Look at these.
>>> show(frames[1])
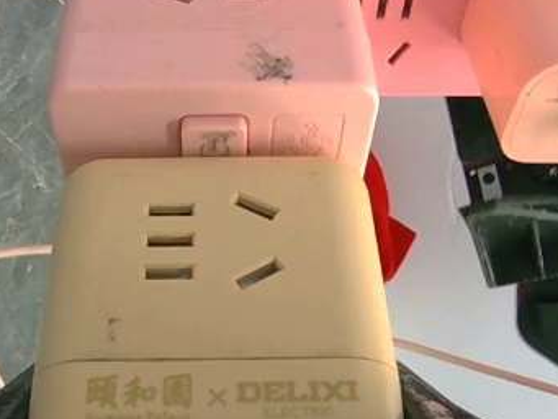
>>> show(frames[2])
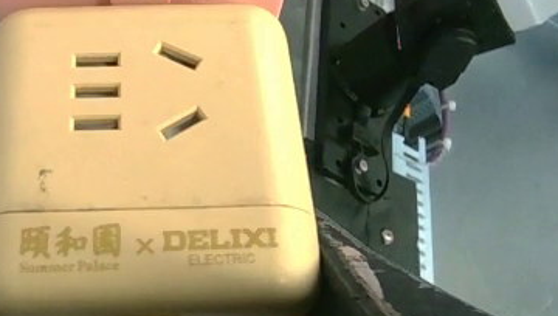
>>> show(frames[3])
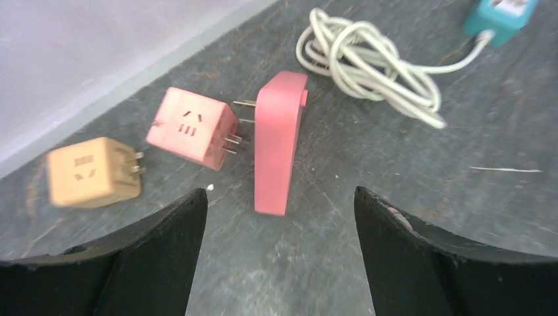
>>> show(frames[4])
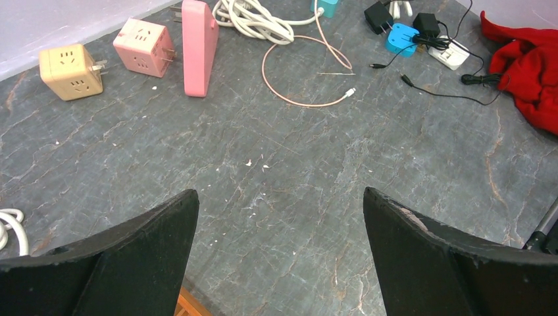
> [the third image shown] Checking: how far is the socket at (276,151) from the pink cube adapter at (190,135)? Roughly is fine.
9 centimeters
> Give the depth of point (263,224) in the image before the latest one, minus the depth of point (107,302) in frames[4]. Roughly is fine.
23 centimeters
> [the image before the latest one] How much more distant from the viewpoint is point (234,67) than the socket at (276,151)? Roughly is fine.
12 centimeters
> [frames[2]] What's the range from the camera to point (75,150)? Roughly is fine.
10 centimeters
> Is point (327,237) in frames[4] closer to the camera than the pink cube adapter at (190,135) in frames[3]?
no
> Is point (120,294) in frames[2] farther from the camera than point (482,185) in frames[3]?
no
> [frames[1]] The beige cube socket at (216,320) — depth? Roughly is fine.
11 centimeters
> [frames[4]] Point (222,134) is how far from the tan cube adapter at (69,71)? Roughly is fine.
23 centimeters
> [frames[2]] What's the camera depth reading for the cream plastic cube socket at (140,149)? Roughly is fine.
11 centimeters
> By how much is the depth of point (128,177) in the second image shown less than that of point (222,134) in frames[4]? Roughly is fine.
33 centimeters
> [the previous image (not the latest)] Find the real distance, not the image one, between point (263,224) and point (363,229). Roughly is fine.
18 centimeters
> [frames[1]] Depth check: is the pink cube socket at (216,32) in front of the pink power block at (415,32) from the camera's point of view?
yes
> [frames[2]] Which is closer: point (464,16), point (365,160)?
point (464,16)
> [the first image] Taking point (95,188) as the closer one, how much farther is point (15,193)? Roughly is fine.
18 centimeters
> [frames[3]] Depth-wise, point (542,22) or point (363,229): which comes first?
point (363,229)
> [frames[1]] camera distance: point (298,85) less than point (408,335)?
yes
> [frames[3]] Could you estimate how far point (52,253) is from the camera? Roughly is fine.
31 centimeters
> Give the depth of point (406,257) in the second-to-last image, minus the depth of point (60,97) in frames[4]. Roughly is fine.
-33 centimeters
